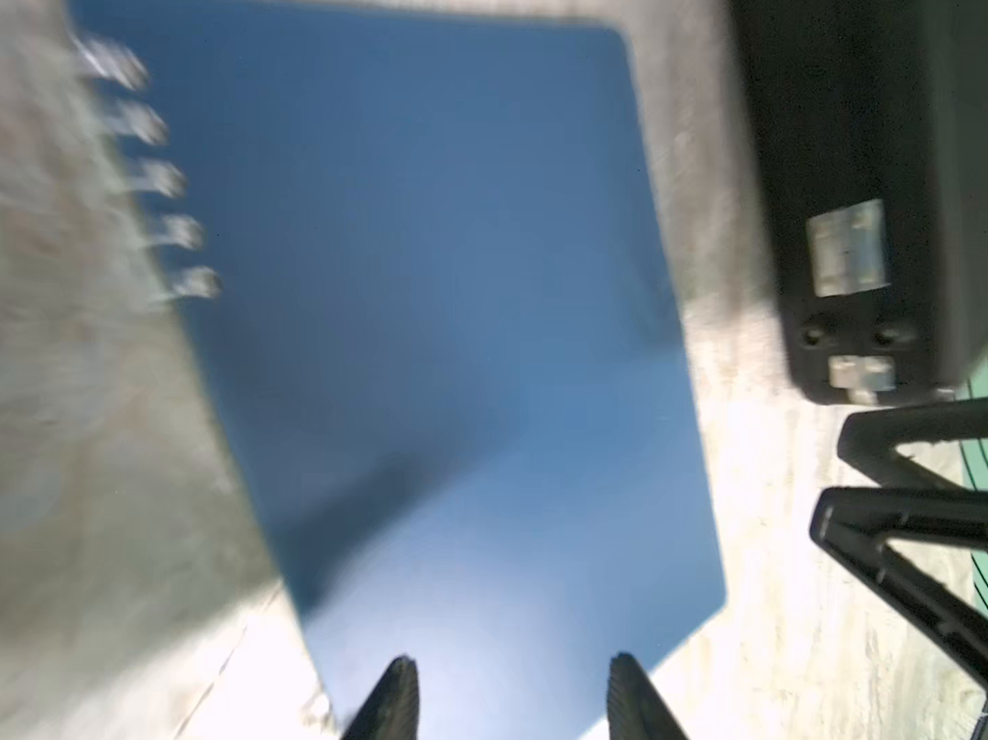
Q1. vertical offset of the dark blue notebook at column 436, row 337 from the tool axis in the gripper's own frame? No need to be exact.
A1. Go 5 centimetres up.

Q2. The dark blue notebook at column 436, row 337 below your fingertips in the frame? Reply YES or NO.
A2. NO.

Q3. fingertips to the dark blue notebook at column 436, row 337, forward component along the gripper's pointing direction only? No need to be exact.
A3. 6 centimetres ahead.

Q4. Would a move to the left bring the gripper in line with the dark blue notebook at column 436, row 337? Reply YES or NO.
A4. YES

